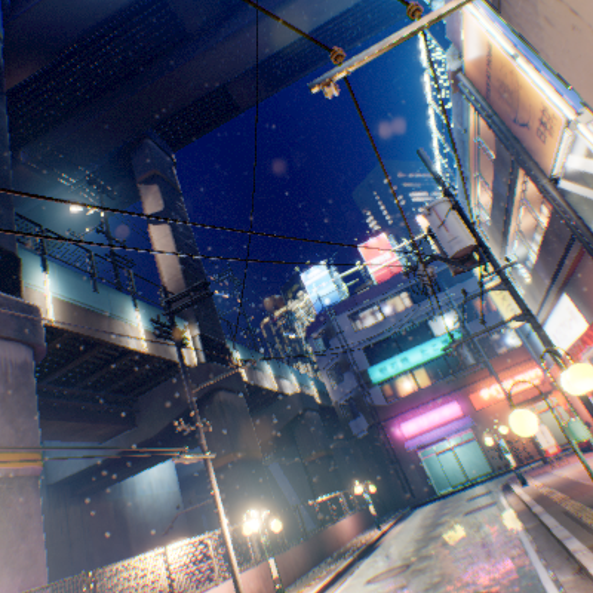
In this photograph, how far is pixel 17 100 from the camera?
80.8ft

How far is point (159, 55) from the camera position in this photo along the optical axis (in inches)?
999

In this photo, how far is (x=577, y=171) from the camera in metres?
11.0

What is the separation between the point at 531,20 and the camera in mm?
4631

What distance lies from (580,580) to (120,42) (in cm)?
2771

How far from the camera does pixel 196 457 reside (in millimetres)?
14122

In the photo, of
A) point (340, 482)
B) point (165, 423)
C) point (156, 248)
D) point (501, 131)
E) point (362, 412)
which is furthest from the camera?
point (362, 412)

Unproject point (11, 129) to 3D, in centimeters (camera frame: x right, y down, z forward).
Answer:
(-1688, -988, 2615)

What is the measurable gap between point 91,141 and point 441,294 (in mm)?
28000

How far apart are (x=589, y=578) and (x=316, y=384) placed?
3750 centimetres

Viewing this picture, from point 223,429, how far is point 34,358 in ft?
34.5

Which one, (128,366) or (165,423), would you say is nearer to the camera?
(128,366)

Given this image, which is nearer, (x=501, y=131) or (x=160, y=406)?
(x=501, y=131)

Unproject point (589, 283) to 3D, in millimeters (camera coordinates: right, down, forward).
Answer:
(9021, -502, 15273)

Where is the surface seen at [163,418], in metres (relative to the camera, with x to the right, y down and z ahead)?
(-6.24, 5.52, 22.46)

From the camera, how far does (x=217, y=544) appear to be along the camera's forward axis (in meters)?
14.2

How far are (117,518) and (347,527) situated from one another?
12.4 metres

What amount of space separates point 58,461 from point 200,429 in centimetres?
1321

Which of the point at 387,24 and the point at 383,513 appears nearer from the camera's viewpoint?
the point at 387,24

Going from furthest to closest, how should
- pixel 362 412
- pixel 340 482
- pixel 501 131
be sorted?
pixel 362 412 → pixel 340 482 → pixel 501 131

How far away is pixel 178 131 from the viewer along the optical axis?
31097 millimetres

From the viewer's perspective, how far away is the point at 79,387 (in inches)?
774

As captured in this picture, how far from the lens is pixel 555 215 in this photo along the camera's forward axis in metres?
14.1
